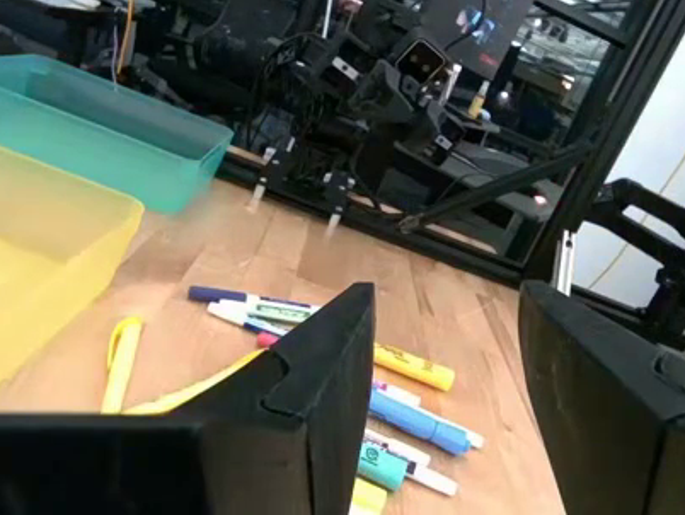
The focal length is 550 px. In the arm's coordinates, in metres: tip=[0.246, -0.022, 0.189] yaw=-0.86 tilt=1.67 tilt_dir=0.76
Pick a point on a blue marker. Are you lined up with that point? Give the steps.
Blue marker: pixel (430, 428)
Spot straight below the gripper: below the picture
Offset right in the picture ≈ 0.093 m
Offset up in the picture ≈ 0.251 m
Picture right, in the arm's axes = (cos(yaw), sin(yaw)) = (cos(-0.86), sin(-0.86)) = (0.652, -0.758)
Picture up, in the arm's axes = (-sin(yaw), cos(yaw)) = (0.758, 0.652)
Move = offset right × picture right + offset up × picture up = 0.093 × (0.652, -0.758) + 0.251 × (0.758, 0.652) = (0.251, 0.093) m
Goal = tip + move = (0.246, -0.022) + (0.251, 0.093) = (0.497, 0.071) m
Distance to move = √(0.251² + 0.093²) = 0.268 m
Lined up (within 0.02 m)? 0.268 ≥ 0.02, so no
